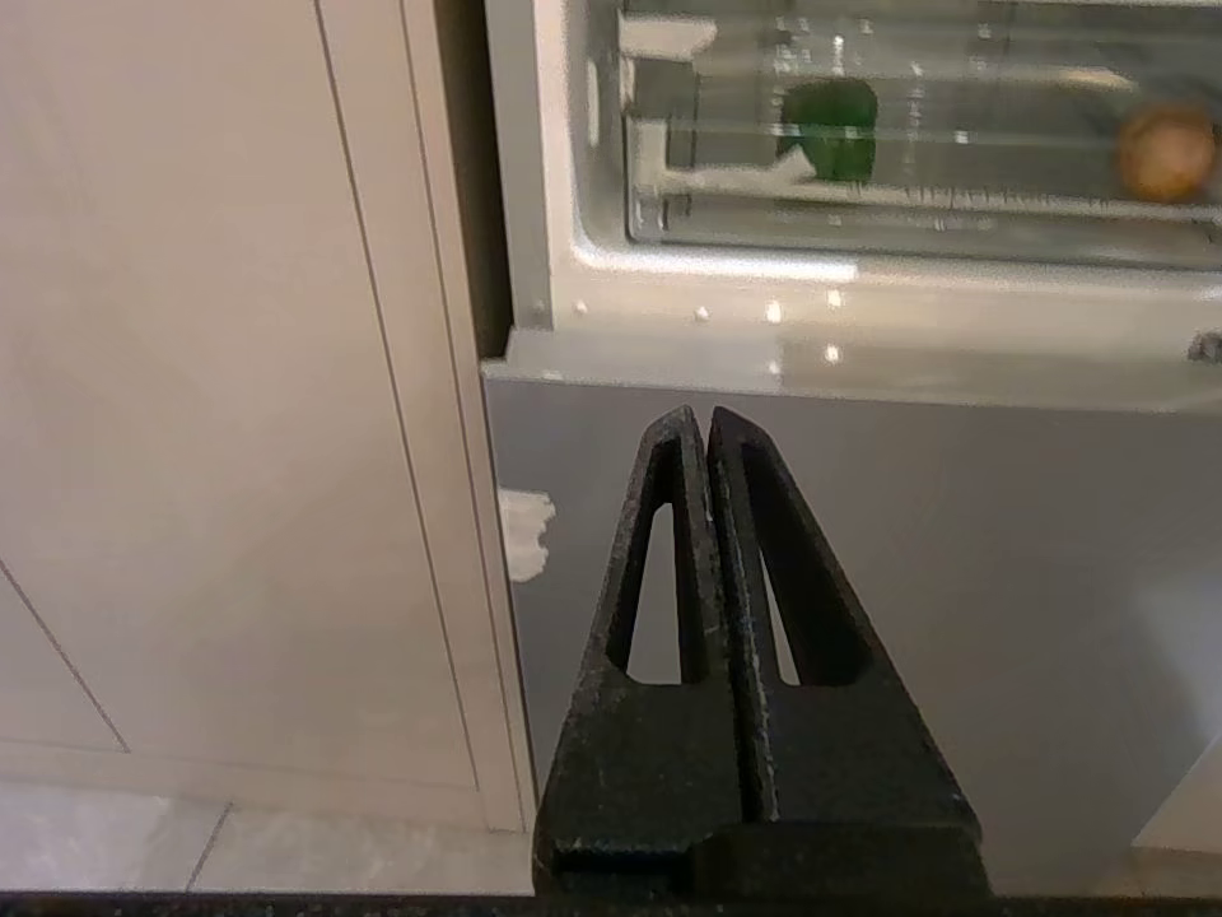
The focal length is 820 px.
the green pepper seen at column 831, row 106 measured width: 65 mm.
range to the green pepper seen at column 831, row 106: 559 mm.
